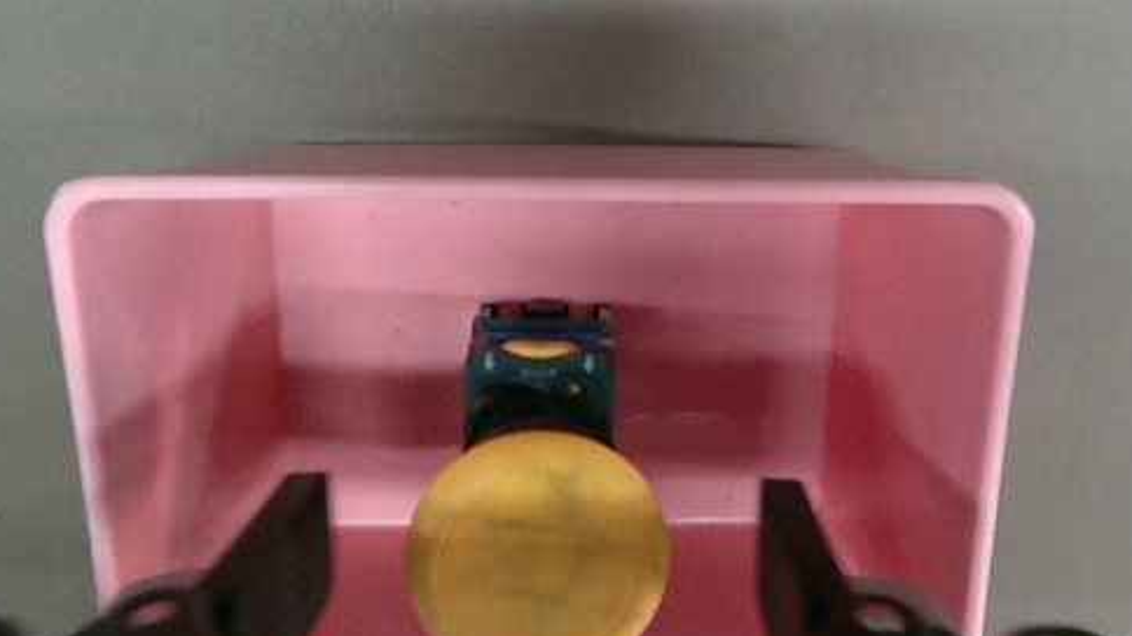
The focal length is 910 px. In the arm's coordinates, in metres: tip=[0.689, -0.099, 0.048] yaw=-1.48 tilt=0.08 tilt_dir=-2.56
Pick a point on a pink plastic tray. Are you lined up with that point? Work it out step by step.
Pink plastic tray: pixel (925, 321)
Where the gripper would land: (552, 515)
Gap right in the picture ≈ 0.069 m
Gap up in the picture ≈ 0.033 m
Picture right, in the arm's axes = (cos(yaw), sin(yaw)) = (cos(-1.48), sin(-1.48)) = (0.091, -0.996)
Picture up, in the arm's axes = (-sin(yaw), cos(yaw)) = (0.996, 0.091)
Move = gap right × picture right + gap up × picture up = 0.069 × (0.091, -0.996) + 0.033 × (0.996, 0.091) = (0.039, -0.066) m
New position = tip + move = (0.689, -0.099) + (0.039, -0.066) = (0.728, -0.165) m
Distance to move = √(0.039² + (-0.066)²) = 0.077 m
Lined up (within 0.02 m)? 0.077 ≥ 0.02, so no
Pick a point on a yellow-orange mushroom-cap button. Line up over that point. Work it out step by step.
Yellow-orange mushroom-cap button: pixel (541, 562)
Where the gripper would land: (552, 515)
Gap right in the picture ≈ -0.001 m
Gap up in the picture ≈ 0.012 m (as if seen from straight overhead; perspective puts the point's pixel below the landing spot)
Picture right, in the arm's axes = (cos(yaw), sin(yaw)) = (cos(-1.48), sin(-1.48)) = (0.091, -0.996)
Picture up, in the arm's axes = (-sin(yaw), cos(yaw)) = (0.996, 0.091)
Move = gap right × picture right + gap up × picture up = -0.001 × (0.091, -0.996) + 0.012 × (0.996, 0.091) = (0.012, 0.002) m
New position = tip + move = (0.689, -0.099) + (0.012, 0.002) = (0.701, -0.097) m
Distance to move = √(0.012² + 0.002²) = 0.012 m
Already lined up (within 0.02 m)? 0.012 < 0.02, so yes
